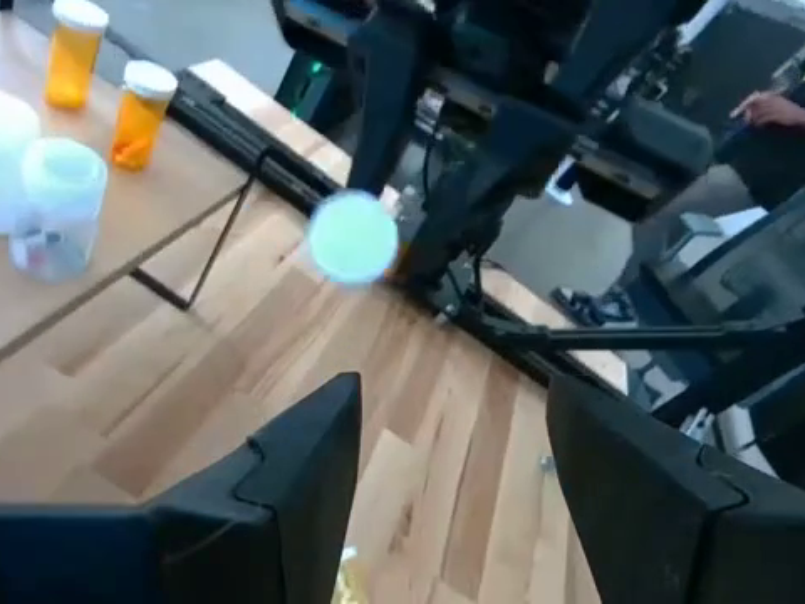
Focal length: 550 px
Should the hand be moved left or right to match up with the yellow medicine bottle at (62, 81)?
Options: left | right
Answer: left
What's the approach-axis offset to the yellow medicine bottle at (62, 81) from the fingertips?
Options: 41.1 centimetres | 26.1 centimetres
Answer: 26.1 centimetres
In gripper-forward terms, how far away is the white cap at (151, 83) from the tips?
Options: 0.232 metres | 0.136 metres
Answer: 0.232 metres
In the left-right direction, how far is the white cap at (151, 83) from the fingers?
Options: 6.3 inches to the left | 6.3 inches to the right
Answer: 6.3 inches to the left
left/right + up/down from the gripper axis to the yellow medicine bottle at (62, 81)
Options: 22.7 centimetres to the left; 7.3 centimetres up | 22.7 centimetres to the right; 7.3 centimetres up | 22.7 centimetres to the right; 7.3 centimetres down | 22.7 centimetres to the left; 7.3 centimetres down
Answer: 22.7 centimetres to the left; 7.3 centimetres up
